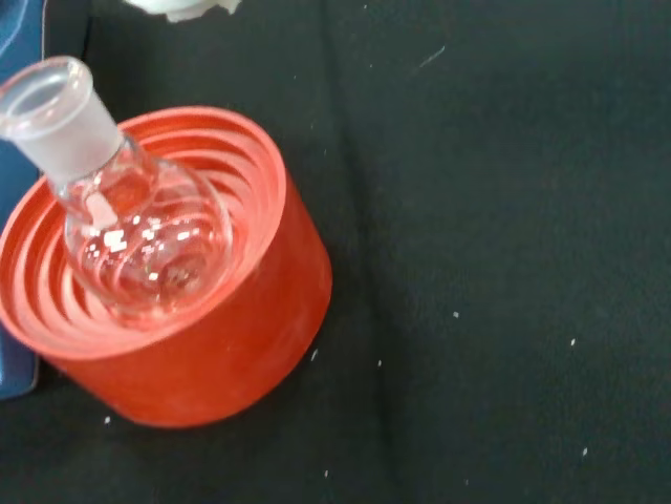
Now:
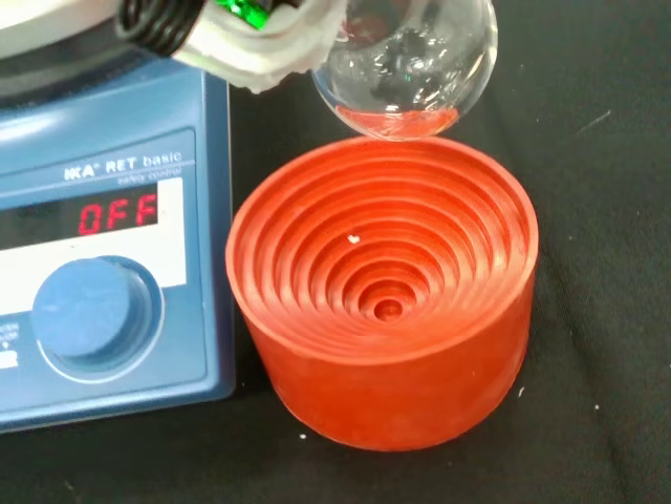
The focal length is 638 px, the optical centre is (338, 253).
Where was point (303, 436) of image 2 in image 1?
[108, 420]
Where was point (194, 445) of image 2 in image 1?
[10, 436]
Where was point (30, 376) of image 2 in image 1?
out of view
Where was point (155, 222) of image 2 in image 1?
out of view
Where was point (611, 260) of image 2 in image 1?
[416, 210]
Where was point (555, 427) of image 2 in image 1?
[336, 388]
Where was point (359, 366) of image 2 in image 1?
[92, 359]
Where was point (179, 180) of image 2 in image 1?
out of view
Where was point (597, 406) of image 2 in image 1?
[380, 362]
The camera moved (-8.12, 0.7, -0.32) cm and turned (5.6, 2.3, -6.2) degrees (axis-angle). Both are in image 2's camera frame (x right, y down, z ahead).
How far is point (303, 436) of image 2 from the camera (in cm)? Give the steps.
In image 1: (108, 420)
Lens distortion: small
With the camera's turn undone = (108, 420) rotated by (-5.6, -2.3, 6.2) degrees = (50, 463)
Shift in x = 50 - 303 = -253 px
Pixels from centre = 50 - 338 = -288 px
Depth = (focal length * move right - pixels from centre * move ahead) / shift = (638 * (-8.12) - (-288) * (-0.32)) / (-253) = (-5180.56 - 92.16) / (-253) = -5272.72 / (-253) = 20.8 cm
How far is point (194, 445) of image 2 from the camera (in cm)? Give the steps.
In image 1: (10, 436)
Lens distortion: small
With the camera's turn undone = (10, 436) rotated by (-5.6, -2.3, 6.2) degrees = (-57, 470)
Shift in x = -57 - 194 = -251 px
Pixels from centre = -57 - 338 = -395 px
Depth = (focal length * move right - pixels from centre * move ahead) / shift = (638 * (-8.12) - (-395) * (-0.32)) / (-251) = (-5180.56 - 126.4) / (-251) = -5306.96 / (-251) = 21.1 cm
